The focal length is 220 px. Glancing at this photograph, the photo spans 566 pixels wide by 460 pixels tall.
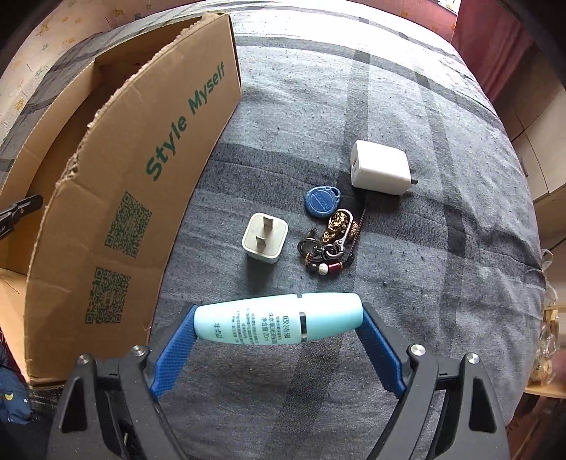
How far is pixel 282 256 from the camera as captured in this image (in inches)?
6.58

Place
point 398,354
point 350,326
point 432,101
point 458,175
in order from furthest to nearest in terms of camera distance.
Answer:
point 432,101
point 458,175
point 350,326
point 398,354

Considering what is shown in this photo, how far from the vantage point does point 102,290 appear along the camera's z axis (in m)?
0.091

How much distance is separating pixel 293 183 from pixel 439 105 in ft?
0.966

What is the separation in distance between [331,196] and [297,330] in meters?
0.116

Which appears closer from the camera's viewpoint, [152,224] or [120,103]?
[120,103]

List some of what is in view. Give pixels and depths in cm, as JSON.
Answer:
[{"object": "bed", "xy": [407, 283], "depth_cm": 15.3}]

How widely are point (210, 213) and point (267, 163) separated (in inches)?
2.59

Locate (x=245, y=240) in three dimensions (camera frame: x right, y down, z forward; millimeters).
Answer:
(-22, -3, 143)

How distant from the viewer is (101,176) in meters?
0.076

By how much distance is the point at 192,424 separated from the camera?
0.124 meters

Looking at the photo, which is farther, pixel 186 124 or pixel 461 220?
pixel 461 220

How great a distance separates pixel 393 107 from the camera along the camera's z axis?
0.680 feet

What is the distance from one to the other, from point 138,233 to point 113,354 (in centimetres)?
8.4

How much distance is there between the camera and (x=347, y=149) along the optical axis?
190 mm

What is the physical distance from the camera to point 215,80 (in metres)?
0.143

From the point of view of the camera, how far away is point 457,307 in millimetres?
144

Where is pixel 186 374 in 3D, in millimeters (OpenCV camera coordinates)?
(-72, 99, 137)
